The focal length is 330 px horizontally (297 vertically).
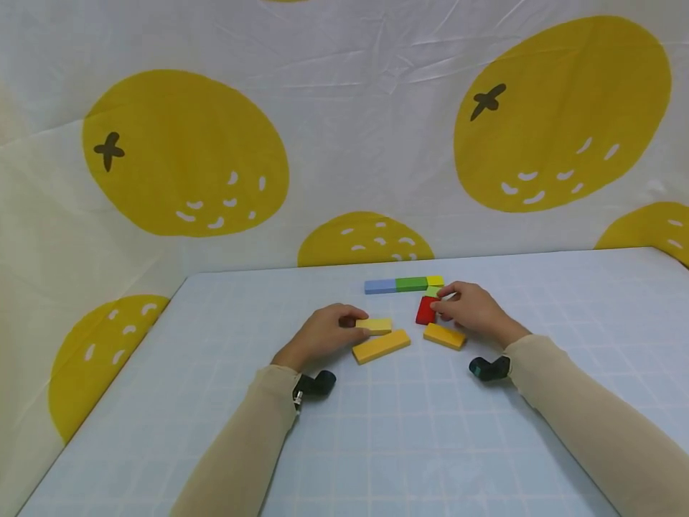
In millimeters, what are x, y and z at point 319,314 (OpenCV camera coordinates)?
(-38, 96, 521)

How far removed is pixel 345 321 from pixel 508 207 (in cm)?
39.6

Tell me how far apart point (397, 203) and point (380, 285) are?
0.179 meters

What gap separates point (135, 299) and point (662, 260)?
0.991m

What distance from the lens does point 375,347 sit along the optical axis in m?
0.527

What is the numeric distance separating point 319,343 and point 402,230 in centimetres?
32.8

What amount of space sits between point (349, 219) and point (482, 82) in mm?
342

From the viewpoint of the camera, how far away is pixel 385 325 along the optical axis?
0.560 m

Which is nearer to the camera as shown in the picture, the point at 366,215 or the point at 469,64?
the point at 469,64

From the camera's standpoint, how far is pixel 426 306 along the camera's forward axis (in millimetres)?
583

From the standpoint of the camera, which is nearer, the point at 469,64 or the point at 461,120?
the point at 469,64

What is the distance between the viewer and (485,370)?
444mm

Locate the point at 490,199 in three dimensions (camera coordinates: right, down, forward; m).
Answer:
(0.279, -0.126, 0.620)

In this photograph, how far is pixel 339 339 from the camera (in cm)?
50.8

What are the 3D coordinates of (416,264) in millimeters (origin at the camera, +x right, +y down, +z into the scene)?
(155, 14, 702)

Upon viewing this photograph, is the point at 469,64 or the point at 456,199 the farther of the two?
the point at 456,199

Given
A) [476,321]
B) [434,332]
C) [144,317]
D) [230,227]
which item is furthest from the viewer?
[230,227]

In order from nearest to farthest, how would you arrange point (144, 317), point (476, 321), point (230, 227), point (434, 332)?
point (476, 321)
point (434, 332)
point (144, 317)
point (230, 227)

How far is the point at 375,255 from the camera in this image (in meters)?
0.733

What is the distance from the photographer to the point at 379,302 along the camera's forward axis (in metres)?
0.614

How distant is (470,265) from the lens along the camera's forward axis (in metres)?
0.683

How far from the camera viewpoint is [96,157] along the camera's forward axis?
522 mm

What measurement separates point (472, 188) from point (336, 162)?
25.7cm
